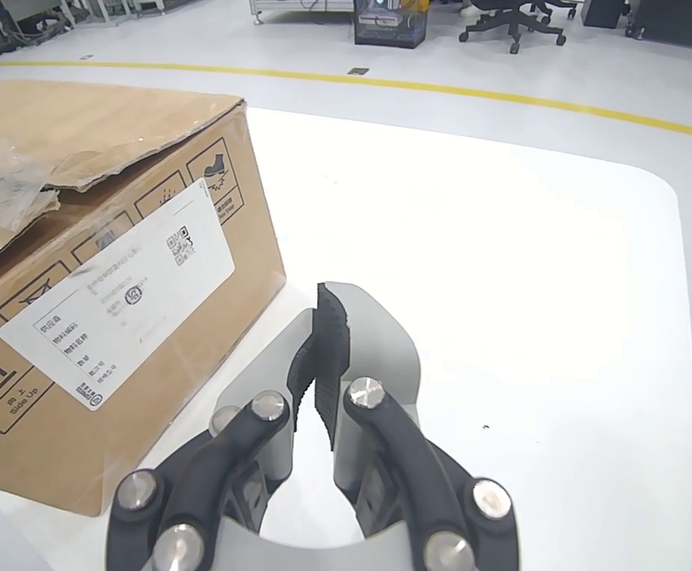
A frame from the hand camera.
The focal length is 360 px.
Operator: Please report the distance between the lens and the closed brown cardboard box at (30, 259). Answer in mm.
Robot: 140
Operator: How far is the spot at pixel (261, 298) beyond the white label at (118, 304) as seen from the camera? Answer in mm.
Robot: 125
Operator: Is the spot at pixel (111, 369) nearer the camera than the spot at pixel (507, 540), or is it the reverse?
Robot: spot at pixel (507, 540)
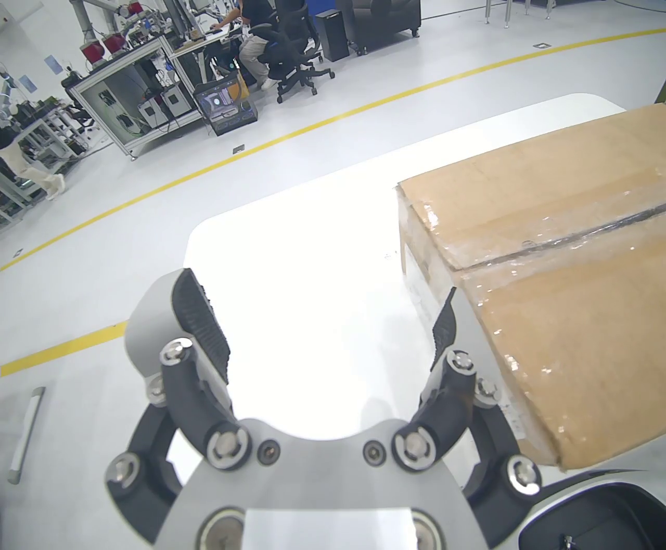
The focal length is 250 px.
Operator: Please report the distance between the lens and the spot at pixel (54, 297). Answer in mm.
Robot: 1691
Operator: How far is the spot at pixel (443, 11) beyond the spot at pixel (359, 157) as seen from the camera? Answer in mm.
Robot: 1544
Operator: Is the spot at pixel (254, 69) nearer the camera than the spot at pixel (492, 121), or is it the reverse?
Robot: spot at pixel (492, 121)
